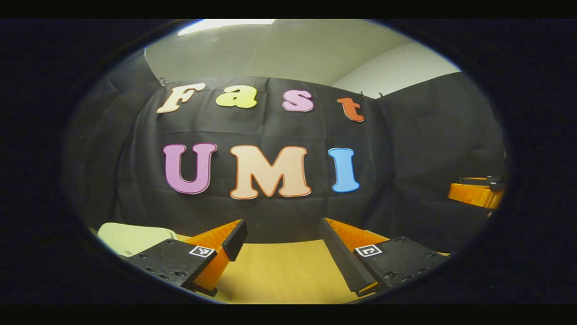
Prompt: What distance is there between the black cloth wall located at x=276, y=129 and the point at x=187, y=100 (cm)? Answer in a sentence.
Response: The real-world distance between the black cloth wall located at x=276, y=129 and the point at x=187, y=100 is approximately 58.0cm.

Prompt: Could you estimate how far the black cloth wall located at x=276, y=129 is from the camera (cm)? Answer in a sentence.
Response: The distance from the camera to the black cloth wall located at x=276, y=129 comes out to 70.5cm.

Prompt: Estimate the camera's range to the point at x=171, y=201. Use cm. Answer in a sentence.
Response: The point at x=171, y=201 is at a depth of 52.9cm.

